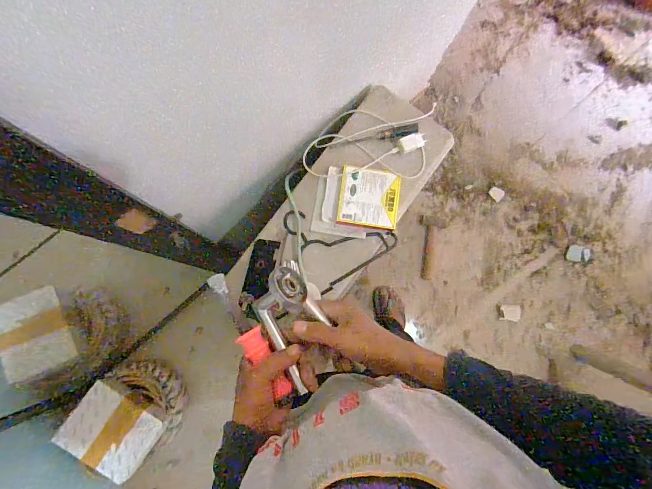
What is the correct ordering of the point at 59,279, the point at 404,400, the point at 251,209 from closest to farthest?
the point at 404,400 < the point at 251,209 < the point at 59,279

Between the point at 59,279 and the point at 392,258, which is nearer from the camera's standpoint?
the point at 59,279

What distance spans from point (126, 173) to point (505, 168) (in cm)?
127.7

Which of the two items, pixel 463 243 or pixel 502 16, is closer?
pixel 463 243

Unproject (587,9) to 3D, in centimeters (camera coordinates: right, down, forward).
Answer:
(111.4, -100.1, 151.0)

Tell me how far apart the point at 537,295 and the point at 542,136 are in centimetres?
61.2

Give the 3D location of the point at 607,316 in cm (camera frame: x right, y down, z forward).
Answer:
(100.8, 25.8, 126.9)

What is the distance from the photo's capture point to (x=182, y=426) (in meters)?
1.12

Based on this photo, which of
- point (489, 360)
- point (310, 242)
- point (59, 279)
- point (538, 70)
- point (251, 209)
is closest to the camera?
point (310, 242)

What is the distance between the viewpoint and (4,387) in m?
0.88

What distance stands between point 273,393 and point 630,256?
147.6cm

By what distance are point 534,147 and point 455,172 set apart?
0.33 metres

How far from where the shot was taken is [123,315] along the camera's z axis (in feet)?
3.73

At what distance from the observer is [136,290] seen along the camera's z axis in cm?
116.8

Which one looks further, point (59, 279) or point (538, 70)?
point (538, 70)

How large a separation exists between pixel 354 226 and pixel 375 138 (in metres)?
0.22

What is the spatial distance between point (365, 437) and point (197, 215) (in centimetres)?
66.9

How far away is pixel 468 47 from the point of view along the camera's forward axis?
1.46 m

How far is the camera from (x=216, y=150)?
0.83 metres

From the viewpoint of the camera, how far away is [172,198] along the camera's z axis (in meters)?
0.79

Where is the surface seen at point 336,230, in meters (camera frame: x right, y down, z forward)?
(0.024, -0.031, 0.793)

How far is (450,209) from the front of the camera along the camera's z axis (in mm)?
1338

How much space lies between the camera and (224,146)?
0.84 m
